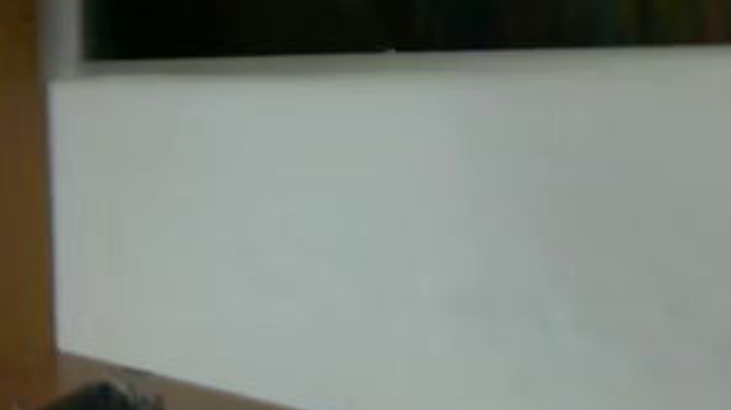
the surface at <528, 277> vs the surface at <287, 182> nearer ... the surface at <528, 277>
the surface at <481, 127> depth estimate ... 73.6 cm
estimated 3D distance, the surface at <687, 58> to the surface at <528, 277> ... 24.0 cm
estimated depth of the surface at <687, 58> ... 60.6 cm
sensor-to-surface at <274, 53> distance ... 91.7 cm
